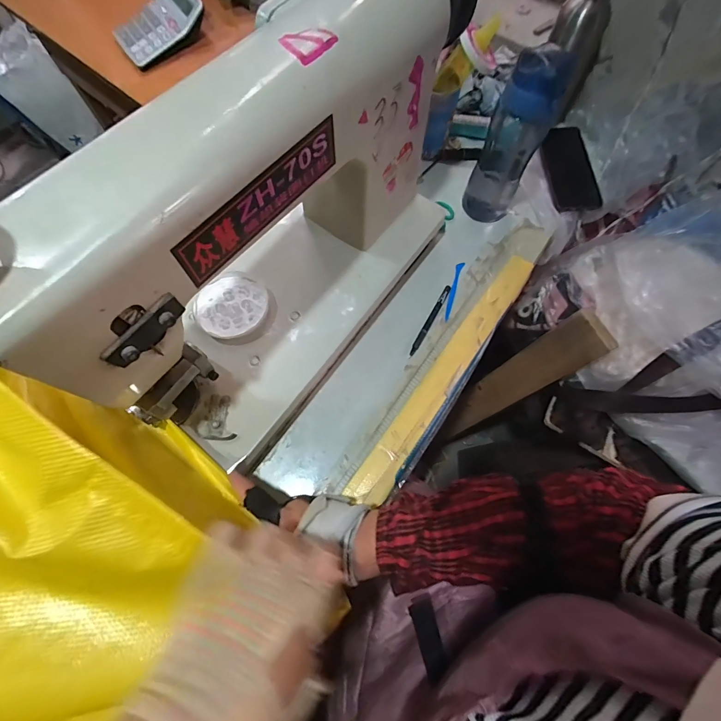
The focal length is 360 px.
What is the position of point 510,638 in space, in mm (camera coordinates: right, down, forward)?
(104, 193, 252)

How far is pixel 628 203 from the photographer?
25.23 inches

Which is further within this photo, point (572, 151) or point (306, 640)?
point (572, 151)

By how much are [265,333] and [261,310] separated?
3.1 centimetres

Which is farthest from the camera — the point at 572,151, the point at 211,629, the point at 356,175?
the point at 572,151

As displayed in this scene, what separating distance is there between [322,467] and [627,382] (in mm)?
497

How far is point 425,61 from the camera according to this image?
352 mm

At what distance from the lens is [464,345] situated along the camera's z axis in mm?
500

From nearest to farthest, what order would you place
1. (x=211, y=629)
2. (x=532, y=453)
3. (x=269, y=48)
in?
(x=211, y=629) → (x=269, y=48) → (x=532, y=453)

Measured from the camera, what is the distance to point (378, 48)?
29.3 cm

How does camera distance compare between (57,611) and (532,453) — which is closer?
(57,611)

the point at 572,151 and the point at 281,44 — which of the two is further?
the point at 572,151

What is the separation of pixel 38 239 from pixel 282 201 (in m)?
0.160

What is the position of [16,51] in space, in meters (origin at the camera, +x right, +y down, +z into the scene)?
(-0.961, -0.862, 1.011)

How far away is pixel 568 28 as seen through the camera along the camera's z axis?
21.00 inches

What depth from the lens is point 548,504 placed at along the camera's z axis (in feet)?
0.993

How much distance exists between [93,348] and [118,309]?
0.030 meters

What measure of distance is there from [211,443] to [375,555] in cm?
21.0

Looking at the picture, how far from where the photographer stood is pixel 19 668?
0.248 meters

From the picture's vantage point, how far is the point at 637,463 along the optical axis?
0.613 meters

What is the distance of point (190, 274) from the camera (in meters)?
0.259

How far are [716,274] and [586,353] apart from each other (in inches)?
10.57

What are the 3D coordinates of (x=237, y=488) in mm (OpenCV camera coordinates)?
(-122, 127, 360)
